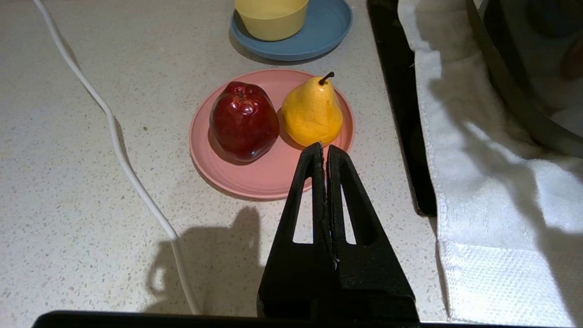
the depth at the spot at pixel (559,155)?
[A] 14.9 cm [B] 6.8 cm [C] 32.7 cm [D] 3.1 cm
C
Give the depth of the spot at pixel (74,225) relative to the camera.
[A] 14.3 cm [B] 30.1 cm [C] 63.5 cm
B
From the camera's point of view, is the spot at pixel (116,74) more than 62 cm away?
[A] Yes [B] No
B
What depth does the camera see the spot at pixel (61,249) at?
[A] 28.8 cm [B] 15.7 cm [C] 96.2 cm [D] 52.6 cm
A
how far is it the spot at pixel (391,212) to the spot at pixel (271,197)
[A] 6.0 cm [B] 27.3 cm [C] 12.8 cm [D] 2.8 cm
C
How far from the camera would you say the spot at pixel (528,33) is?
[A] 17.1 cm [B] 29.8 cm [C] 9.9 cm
B
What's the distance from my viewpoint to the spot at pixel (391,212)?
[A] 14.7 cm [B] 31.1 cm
B
